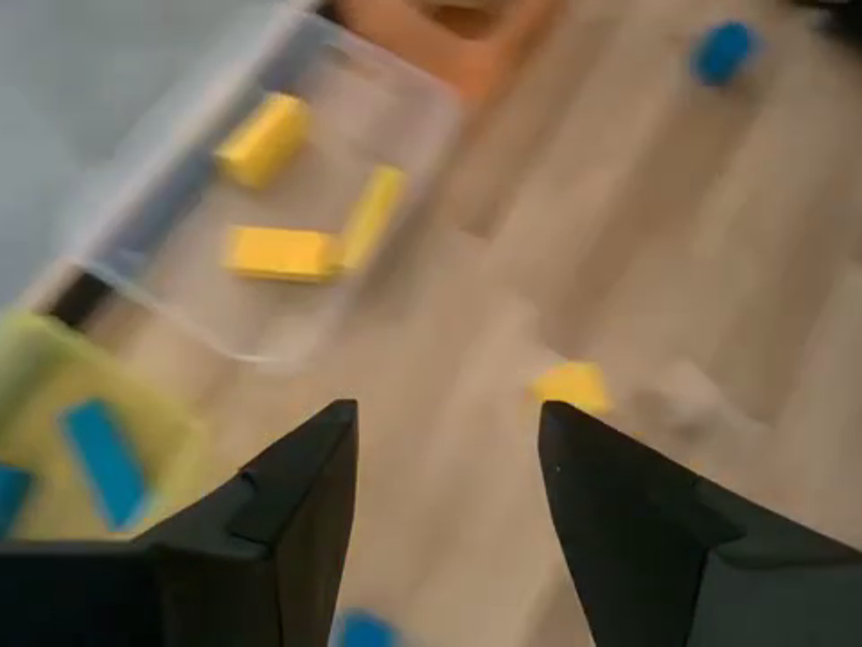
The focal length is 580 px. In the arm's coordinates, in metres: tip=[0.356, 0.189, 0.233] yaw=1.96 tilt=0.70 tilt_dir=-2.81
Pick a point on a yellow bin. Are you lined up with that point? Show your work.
Yellow bin: at (8, 432)
Where the gripper would land if lowered straight down: (408, 505)
Gap right in the image ~ -0.233 m
Gap up in the image ~ 0.040 m
Image right, in the arm's axes = (cos(yaw), sin(yaw)) = (cos(1.96), sin(1.96)) = (-0.379, 0.925)
Image up, in the arm's axes = (-sin(yaw), cos(yaw)) = (-0.925, -0.379)
Move = gap right * image right + gap up * image up = -0.233 * (-0.379, 0.925) + 0.040 * (-0.925, -0.379) = (0.051, -0.231) m
Goal = tip + move = (0.356, 0.189) + (0.051, -0.231) = (0.407, -0.042) m
Length of the move = sqrt(0.051**2 + (-0.231)**2) = 0.237 m
Lined up (within 0.02 m)? 0.237 >= 0.02, so no
